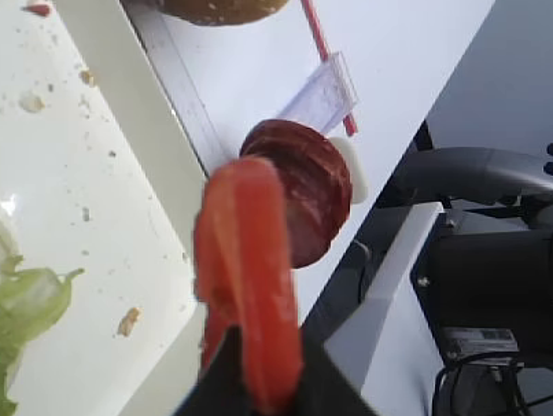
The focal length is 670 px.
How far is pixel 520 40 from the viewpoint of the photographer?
183.1 centimetres

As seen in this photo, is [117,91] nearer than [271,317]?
No

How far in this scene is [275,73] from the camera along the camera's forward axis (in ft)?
1.268

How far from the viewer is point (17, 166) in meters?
0.238

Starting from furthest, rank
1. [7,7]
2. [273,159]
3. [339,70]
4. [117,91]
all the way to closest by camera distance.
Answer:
[339,70]
[273,159]
[117,91]
[7,7]

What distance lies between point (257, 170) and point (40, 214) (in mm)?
167

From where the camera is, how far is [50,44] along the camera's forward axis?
0.835ft

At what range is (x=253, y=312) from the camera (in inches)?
3.78

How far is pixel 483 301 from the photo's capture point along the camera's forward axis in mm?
459

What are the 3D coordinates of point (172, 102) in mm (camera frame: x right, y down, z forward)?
(-42, -43, 273)

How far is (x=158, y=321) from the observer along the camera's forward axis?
0.957 feet

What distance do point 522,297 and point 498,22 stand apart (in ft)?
5.101

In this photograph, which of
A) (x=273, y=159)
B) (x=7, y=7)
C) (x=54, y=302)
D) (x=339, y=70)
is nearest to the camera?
(x=54, y=302)

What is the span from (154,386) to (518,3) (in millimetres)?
1747

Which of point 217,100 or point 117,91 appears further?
point 217,100

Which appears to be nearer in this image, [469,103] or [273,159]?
[273,159]

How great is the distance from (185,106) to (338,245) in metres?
0.187

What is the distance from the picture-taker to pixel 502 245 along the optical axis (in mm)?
458

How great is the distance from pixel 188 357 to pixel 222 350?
197 millimetres

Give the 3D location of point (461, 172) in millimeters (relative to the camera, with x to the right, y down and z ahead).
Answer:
(340, -65, 1241)

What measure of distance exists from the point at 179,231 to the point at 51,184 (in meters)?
0.070

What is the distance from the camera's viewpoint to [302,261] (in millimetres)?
310

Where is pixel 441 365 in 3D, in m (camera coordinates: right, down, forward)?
(0.122, 0.117, 0.499)
